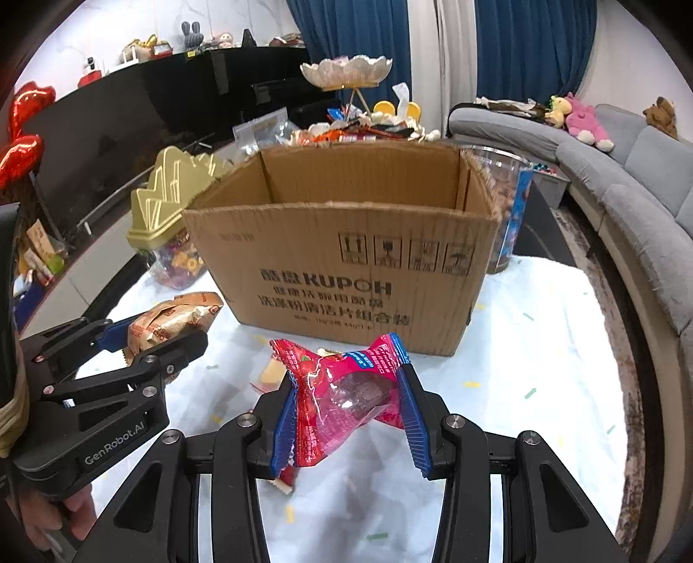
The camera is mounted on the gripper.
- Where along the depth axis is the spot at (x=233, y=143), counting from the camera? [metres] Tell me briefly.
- 1.338 m, roughly.
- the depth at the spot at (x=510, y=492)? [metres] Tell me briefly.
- It's 0.051 m away.
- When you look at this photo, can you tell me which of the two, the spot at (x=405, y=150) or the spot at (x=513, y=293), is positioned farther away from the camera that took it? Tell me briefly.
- The spot at (x=513, y=293) sits farther back.
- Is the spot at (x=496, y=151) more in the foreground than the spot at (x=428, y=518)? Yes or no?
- no
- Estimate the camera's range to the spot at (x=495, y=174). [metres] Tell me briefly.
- That's 0.222 m.
